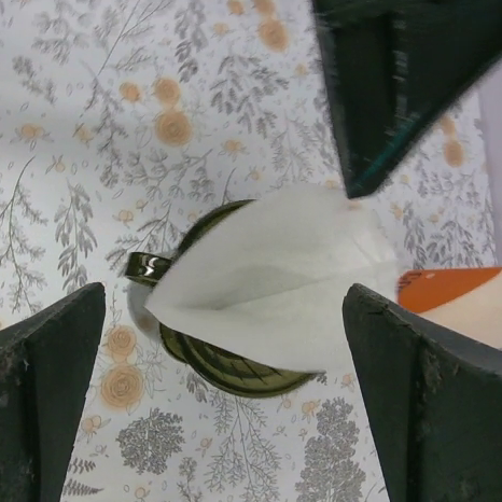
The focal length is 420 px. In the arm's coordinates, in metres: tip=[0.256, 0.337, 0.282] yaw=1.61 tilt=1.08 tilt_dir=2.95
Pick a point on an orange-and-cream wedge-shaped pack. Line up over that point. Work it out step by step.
Orange-and-cream wedge-shaped pack: at (480, 303)
Spot straight below the gripper: (197, 297)
Offset right in the image ≈ 0.332 m
Offset up in the image ≈ -0.004 m
Image right, in the arm's axes = (cos(yaw), sin(yaw)) = (cos(1.61), sin(1.61)) = (-0.039, 0.999)
Image up, in the arm's axes = (-sin(yaw), cos(yaw)) = (-0.999, -0.039)
Move = offset right × image right + offset up × image up = 0.332 × (-0.039, 0.999) + (-0.004) × (-0.999, -0.039) = (-0.009, 0.332) m
Goal = tip + move = (0.256, 0.337) + (-0.009, 0.332) = (0.247, 0.669) m
Length of the move = √((-0.009)² + 0.332²) = 0.332 m
Lined up before moving (within 0.02 m)? 0.332 ≥ 0.02, so no
